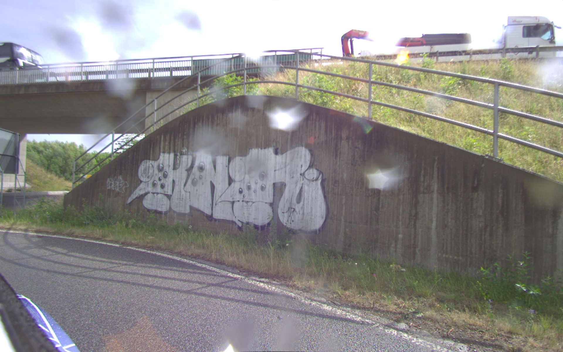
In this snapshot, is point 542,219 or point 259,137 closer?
point 542,219

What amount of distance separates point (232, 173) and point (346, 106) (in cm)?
341

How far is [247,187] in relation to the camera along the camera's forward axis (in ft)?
25.3

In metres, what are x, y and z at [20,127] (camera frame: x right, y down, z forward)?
(-20.18, -3.61, 23.00)

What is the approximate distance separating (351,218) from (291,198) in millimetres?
1534

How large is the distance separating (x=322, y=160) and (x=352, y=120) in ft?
3.40

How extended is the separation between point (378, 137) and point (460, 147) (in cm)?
141

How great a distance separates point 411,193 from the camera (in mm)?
5174

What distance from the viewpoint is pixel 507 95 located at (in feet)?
27.0

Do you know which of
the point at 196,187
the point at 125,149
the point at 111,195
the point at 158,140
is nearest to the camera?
the point at 196,187

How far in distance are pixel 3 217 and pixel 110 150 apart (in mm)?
5475

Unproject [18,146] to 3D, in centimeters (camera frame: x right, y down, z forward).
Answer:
(-1190, -127, 1343)

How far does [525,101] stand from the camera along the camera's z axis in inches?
308

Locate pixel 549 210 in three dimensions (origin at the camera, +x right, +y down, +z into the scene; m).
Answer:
(3.63, 0.46, 3.91)

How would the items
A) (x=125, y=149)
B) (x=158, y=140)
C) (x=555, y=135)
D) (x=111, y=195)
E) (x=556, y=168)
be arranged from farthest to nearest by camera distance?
(x=125, y=149)
(x=111, y=195)
(x=158, y=140)
(x=555, y=135)
(x=556, y=168)

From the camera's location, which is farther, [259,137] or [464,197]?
[259,137]

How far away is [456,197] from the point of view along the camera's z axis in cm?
470

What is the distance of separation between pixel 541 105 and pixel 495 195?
522cm

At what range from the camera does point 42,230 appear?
8106 millimetres

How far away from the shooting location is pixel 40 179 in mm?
31710

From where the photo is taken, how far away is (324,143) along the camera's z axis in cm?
638

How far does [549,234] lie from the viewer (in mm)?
3952

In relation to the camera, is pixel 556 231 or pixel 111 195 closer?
pixel 556 231
